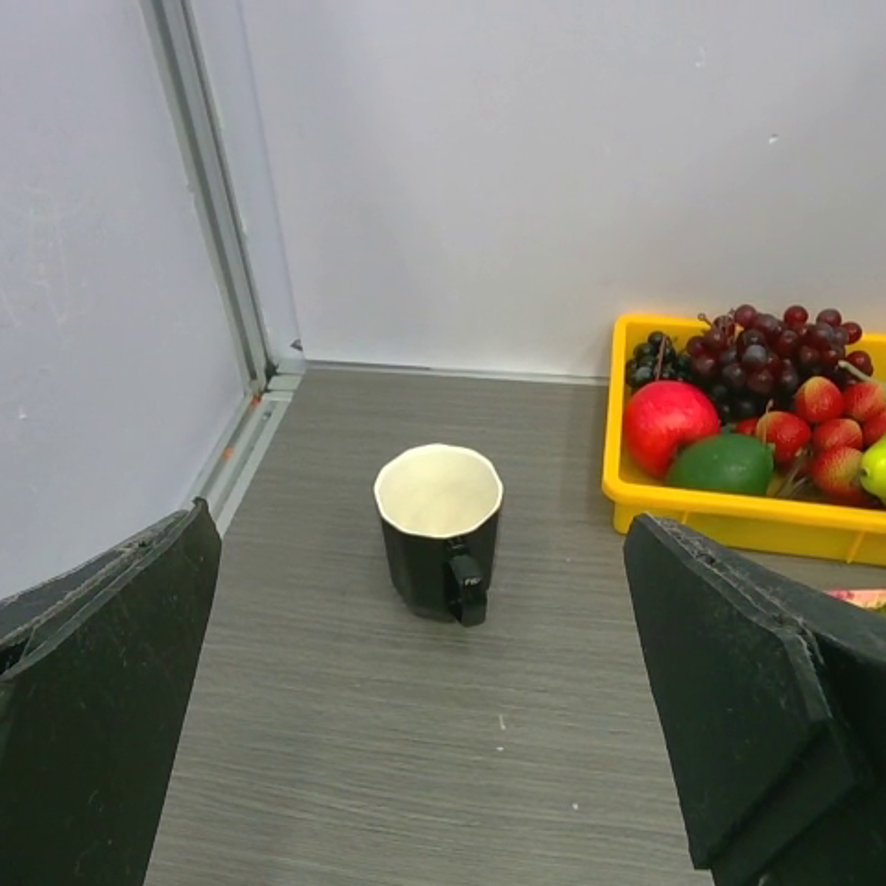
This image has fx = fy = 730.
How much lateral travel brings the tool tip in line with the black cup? Right 2 mm.
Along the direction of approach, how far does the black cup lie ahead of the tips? 216 mm.
